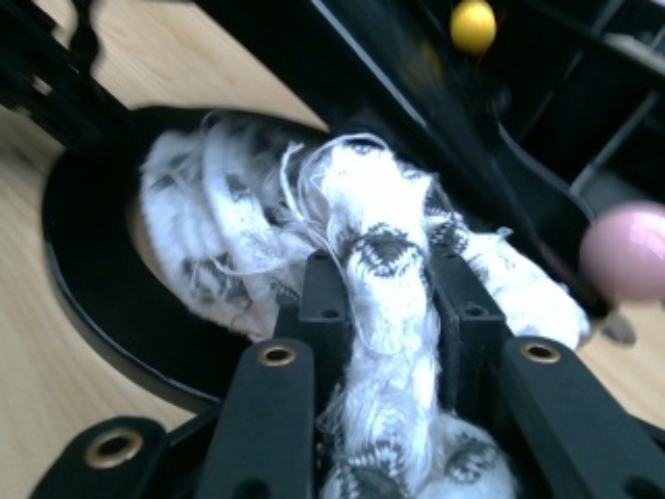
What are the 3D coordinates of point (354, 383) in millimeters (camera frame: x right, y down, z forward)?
(4, 22, 75)

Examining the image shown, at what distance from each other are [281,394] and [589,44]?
1202 mm

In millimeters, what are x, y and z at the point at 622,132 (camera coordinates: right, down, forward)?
(926, -375, 1408)

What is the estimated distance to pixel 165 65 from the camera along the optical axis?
38.7cm

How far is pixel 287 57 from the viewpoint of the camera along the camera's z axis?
11.7 centimetres

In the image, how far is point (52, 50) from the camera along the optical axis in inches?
8.49

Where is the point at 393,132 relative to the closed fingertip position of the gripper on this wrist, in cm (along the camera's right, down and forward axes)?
(0.4, -3.8, 0.2)

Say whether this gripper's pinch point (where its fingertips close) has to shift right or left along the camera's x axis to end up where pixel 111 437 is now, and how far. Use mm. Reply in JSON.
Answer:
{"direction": "left", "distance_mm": 40}

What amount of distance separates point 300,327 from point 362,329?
1.1cm

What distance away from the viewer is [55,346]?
0.623 ft

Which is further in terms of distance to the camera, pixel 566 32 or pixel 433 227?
pixel 566 32

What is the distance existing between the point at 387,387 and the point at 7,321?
0.19 meters

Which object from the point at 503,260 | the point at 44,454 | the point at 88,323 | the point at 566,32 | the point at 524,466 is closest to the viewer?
the point at 524,466

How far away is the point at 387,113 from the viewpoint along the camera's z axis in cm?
11.1

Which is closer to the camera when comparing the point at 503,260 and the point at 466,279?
the point at 466,279

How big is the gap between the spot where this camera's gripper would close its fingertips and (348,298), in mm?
29

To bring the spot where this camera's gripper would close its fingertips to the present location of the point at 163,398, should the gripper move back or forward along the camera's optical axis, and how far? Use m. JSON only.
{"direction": "forward", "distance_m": 0.076}

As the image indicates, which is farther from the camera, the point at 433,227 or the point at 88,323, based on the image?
the point at 88,323

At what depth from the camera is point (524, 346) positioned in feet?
0.23

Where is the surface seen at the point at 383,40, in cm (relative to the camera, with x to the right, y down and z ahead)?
(1.3, -5.1, 11.0)

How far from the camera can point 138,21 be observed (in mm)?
428

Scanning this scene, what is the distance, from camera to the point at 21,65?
21.3cm

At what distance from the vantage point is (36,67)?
217 millimetres

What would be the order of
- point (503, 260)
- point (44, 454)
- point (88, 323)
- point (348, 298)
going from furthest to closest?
point (88, 323)
point (44, 454)
point (503, 260)
point (348, 298)

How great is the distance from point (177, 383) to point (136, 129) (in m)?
0.18

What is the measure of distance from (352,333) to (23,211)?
225 millimetres

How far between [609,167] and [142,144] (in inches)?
62.37
